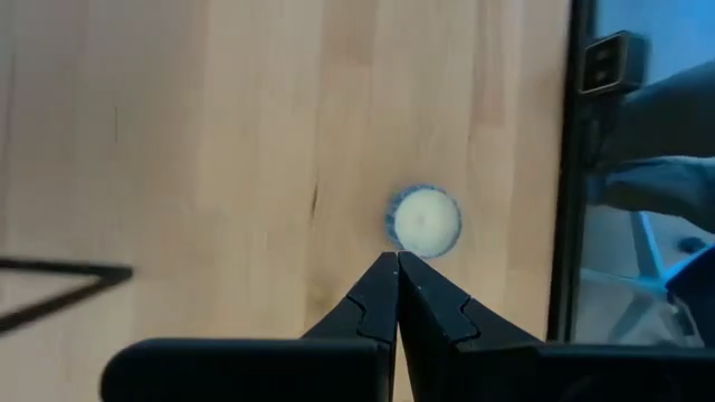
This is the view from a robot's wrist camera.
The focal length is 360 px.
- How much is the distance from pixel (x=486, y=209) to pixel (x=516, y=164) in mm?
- 52 mm.
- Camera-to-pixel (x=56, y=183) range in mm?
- 284 mm.
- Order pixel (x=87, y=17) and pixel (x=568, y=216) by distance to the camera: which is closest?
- Pixel (x=87, y=17).
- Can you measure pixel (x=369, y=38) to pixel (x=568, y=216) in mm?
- 251 mm.
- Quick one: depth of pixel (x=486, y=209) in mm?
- 337 mm.
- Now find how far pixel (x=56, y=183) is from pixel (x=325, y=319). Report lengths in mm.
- 324 mm.
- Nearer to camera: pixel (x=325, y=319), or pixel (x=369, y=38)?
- Pixel (x=325, y=319).
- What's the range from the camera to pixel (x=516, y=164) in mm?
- 341 mm.
